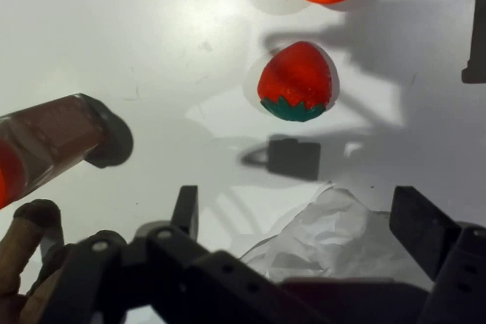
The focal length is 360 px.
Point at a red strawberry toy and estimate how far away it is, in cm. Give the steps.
Pixel: (295, 81)
Edges: (261, 102), (328, 68)
Size in pixels = sqrt((328 - 261)^2 + (102 - 68)^2) = 75 px
Physical size ≈ 4.6 cm
Depth = focal length * physical size / size in pixels = 360 * 4.6 / 75 = 22.1 cm
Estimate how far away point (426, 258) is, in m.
0.132
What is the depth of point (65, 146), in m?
0.232
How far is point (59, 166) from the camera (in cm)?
23.1
